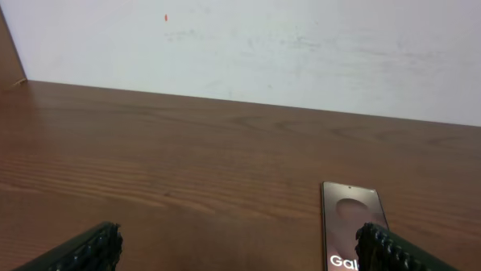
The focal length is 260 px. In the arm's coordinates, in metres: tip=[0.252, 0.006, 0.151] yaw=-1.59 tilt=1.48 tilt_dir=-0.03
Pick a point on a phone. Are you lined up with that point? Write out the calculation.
Phone: at (350, 202)
Going straight down, the gripper lands: below the image
Gap right in the image ≈ 0.160 m
Gap up in the image ≈ 0.196 m
Image right, in the arm's axes = (cos(yaw), sin(yaw)) = (cos(-1.59), sin(-1.59)) = (-0.019, -1.000)
Image up, in the arm's axes = (-sin(yaw), cos(yaw)) = (1.000, -0.019)
Move = gap right × image right + gap up × image up = 0.160 × (-0.019, -1.000) + 0.196 × (1.000, -0.019) = (0.193, -0.164) m
New position = tip + move = (0.252, 0.006) + (0.193, -0.164) = (0.445, -0.158) m
Length of the move = √(0.193² + (-0.164)²) = 0.253 m
Lined up (within 0.02 m)? 0.253 ≥ 0.02, so no
